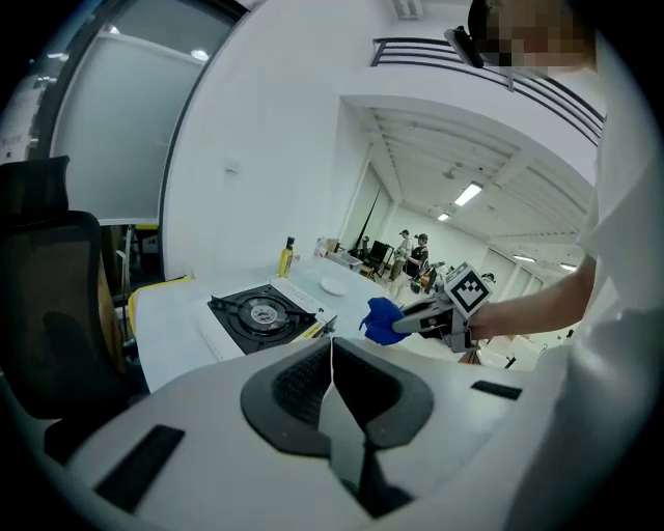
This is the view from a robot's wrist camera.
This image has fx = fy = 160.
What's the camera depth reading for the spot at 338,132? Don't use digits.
one hundred forty-nine centimetres
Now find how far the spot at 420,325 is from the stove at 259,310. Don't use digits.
thirty-eight centimetres
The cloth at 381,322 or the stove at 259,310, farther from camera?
the stove
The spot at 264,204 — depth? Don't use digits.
one hundred twenty-three centimetres
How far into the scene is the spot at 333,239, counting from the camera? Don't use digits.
two hundred forty-seven centimetres
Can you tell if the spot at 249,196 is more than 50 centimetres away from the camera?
yep
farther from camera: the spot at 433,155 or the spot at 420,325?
the spot at 433,155
